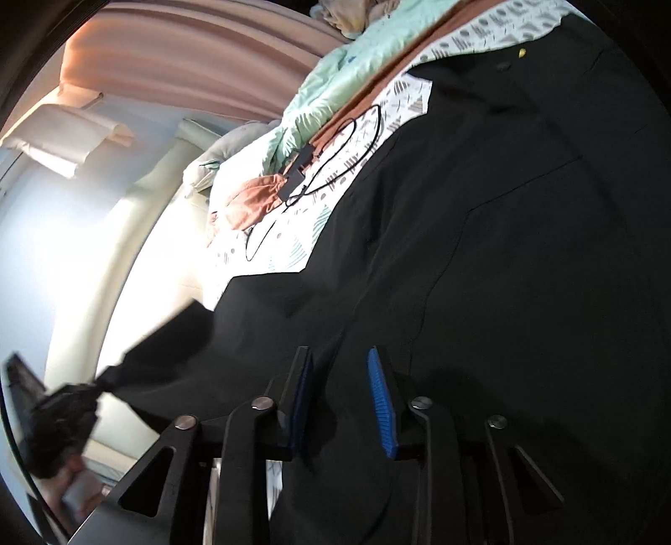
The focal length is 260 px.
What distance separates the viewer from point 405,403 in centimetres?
7.6

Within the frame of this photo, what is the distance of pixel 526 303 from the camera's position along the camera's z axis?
89 mm

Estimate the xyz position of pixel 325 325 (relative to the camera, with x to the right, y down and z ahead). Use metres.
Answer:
(-0.010, 0.026, 0.183)

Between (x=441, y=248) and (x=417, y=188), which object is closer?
(x=441, y=248)

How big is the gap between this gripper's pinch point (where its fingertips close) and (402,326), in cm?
3.8

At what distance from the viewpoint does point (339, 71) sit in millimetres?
670

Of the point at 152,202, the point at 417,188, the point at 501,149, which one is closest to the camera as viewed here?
the point at 501,149

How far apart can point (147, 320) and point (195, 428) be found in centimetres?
88.5

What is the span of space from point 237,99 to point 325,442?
145.0 centimetres

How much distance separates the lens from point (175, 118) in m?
1.028

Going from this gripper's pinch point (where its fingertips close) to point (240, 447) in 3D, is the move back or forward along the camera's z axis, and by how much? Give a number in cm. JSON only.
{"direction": "back", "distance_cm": 7.5}

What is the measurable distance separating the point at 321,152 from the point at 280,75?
2.767 ft

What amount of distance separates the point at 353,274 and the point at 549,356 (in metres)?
0.151

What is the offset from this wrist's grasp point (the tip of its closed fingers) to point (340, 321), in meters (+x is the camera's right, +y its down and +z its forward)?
(0.000, -0.014, 0.047)

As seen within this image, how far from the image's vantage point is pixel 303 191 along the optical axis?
454 mm

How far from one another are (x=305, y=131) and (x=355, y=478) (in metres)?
0.775

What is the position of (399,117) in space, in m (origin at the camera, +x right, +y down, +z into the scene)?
(0.077, -0.219, 0.271)

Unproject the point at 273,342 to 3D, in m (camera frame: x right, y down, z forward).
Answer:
(-0.053, 0.044, 0.203)

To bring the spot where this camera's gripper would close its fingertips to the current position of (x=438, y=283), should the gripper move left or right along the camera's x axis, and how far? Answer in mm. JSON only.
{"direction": "right", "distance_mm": 52}

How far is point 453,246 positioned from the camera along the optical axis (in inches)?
5.13

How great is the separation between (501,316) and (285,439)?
98 millimetres

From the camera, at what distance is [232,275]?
63.8cm

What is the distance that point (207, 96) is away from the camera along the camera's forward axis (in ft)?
3.083

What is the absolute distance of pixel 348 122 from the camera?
0.419 m

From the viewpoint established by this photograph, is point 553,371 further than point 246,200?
No

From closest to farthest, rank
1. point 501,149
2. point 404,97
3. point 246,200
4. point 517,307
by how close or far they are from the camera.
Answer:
point 517,307 → point 501,149 → point 404,97 → point 246,200

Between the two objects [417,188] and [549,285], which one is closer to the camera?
[549,285]
